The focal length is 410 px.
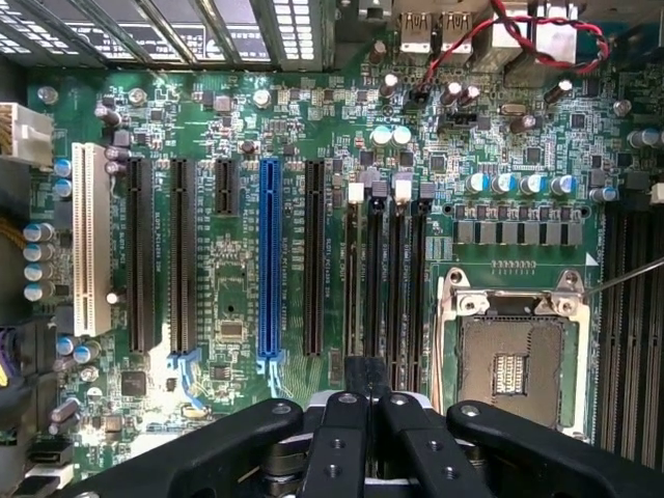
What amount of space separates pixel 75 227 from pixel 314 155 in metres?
0.110

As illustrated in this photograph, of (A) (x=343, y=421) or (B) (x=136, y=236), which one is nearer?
(A) (x=343, y=421)

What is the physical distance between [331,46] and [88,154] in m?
0.113

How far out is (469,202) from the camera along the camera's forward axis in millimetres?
192

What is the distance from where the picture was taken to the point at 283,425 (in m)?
0.097

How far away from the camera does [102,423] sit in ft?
0.639

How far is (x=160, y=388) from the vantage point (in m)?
0.194

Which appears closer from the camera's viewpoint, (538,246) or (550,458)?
(550,458)

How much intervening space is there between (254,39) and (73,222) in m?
0.111

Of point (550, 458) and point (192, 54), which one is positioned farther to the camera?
point (192, 54)

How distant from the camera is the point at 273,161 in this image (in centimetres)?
18.0

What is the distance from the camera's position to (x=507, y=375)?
0.196 metres

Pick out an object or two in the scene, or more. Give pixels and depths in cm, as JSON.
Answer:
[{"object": "open CPU socket", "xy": [515, 352], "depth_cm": 19.5}]

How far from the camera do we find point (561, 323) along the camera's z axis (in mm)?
194

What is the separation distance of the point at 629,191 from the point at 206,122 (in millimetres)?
201

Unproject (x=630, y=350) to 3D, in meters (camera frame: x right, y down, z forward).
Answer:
(0.143, 0.046, 0.193)

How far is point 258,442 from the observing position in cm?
9.2

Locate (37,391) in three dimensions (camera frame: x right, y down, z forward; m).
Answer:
(-0.129, 0.061, 0.178)
